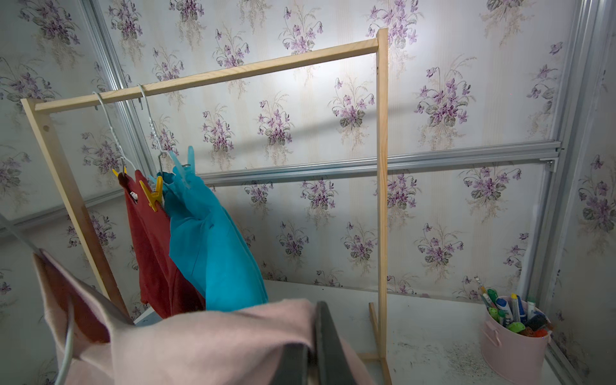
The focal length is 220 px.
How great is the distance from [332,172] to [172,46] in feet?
2.005

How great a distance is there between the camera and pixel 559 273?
0.501 m

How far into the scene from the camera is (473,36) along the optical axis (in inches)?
18.36

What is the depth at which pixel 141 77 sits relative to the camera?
0.721 metres

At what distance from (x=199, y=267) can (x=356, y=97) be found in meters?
0.512

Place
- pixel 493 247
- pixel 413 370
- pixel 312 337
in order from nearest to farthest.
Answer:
pixel 312 337 < pixel 413 370 < pixel 493 247

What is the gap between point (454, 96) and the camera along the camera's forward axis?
0.508 metres

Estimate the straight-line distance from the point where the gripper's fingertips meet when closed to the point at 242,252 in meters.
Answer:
0.191

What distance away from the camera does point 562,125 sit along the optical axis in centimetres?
44.6

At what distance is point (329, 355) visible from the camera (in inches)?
2.63

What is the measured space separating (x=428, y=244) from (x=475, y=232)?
0.120 meters

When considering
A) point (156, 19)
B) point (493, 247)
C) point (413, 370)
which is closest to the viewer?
point (413, 370)

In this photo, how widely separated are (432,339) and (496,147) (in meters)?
0.448

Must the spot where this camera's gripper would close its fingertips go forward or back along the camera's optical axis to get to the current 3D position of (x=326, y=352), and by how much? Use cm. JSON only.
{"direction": "back", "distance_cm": 2.7}

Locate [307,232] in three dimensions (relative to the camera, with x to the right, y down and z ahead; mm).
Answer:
(-10, 131, 735)

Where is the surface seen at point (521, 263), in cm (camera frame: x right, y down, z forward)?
(55.7, 17.9, 56.9)

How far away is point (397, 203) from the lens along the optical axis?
0.624m

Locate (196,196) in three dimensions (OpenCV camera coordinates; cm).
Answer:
(-15.5, 0.7, 29.5)

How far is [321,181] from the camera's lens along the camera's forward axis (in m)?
0.670

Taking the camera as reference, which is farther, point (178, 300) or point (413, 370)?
point (413, 370)

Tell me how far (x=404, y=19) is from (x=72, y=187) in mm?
769

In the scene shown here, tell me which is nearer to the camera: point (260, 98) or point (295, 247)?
point (260, 98)

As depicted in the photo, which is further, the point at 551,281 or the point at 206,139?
the point at 206,139

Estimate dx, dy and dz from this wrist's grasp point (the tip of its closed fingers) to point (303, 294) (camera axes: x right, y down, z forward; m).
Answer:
(-0.021, 0.263, 0.612)

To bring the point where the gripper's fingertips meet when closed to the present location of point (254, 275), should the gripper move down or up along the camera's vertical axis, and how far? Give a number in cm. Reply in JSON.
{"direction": "down", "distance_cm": 5.0}

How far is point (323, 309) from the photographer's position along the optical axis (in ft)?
0.290

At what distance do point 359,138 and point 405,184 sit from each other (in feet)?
0.575
